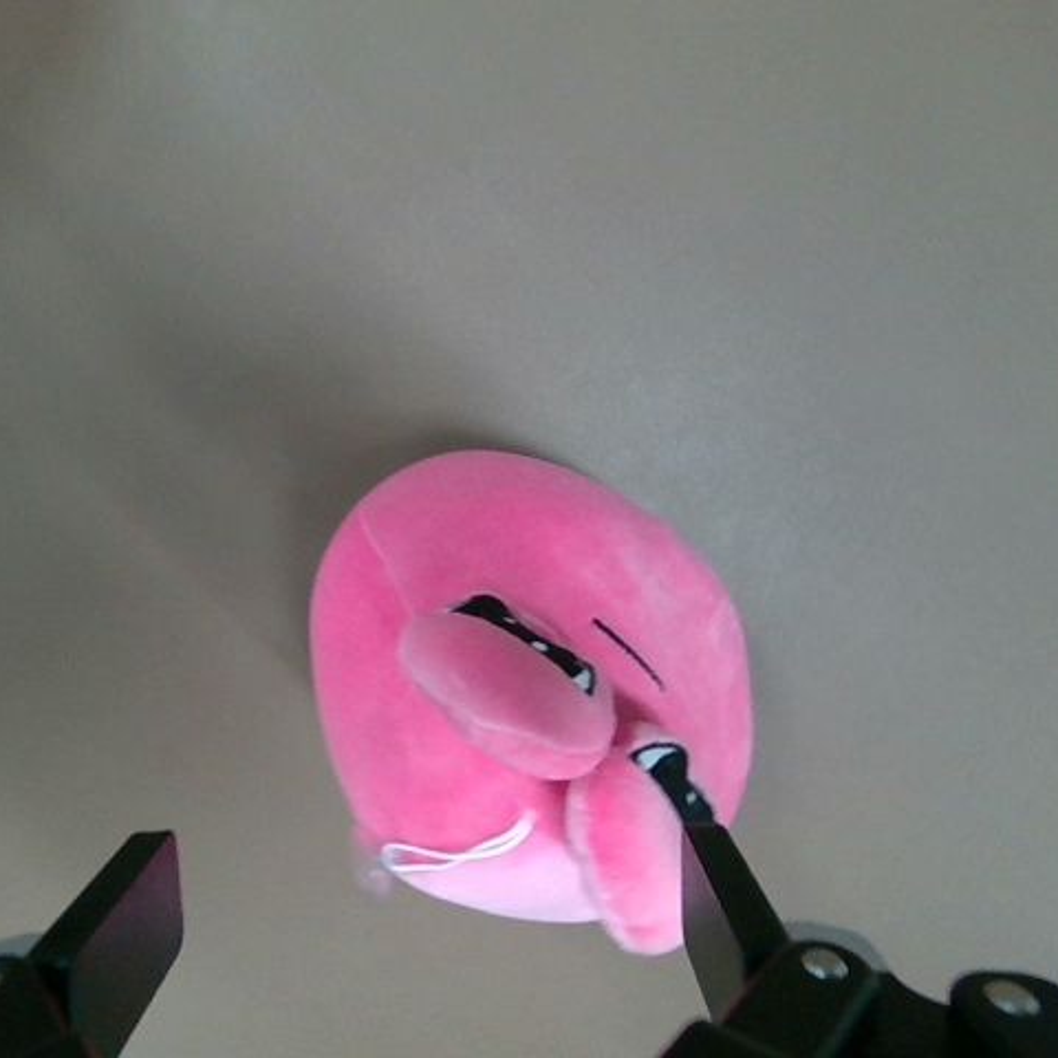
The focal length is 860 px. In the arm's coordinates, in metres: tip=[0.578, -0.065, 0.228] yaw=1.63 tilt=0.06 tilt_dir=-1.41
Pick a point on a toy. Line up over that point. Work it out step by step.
Toy: at (523, 640)
Going straight down, the gripper lands at: (455, 743)
Offset right in the picture: about 0.017 m
Offset up in the picture: about 0.021 m
Picture right, in the arm's axes = (cos(yaw), sin(yaw)) = (cos(1.63), sin(1.63)) = (-0.059, 0.998)
Picture up, in the arm's axes = (-sin(yaw), cos(yaw)) = (-0.998, -0.059)
Move = offset right * picture right + offset up * picture up = 0.017 * (-0.059, 0.998) + 0.021 * (-0.998, -0.059) = (-0.022, 0.016) m
Target = tip + move = (0.578, -0.065) + (-0.022, 0.016) = (0.556, -0.049) m
Length of the move = sqrt((-0.022)^2 + 0.016^2) = 0.027 m
Lined up before the move (within 0.02 m)? 0.027 >= 0.02, so no
